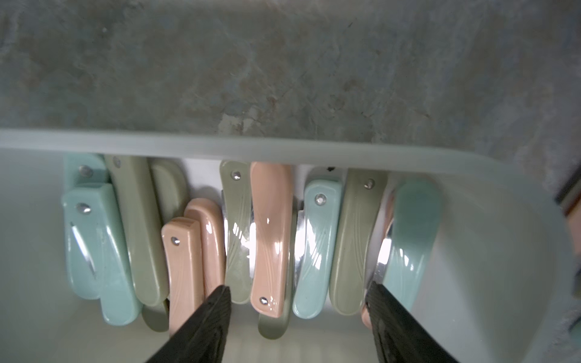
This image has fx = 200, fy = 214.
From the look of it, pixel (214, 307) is 79 millimeters from the camera.
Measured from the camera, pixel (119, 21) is 103 millimeters away.
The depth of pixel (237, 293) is 132 millimeters.
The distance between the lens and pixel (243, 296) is 133 millimeters.
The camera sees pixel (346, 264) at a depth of 120 millimeters.
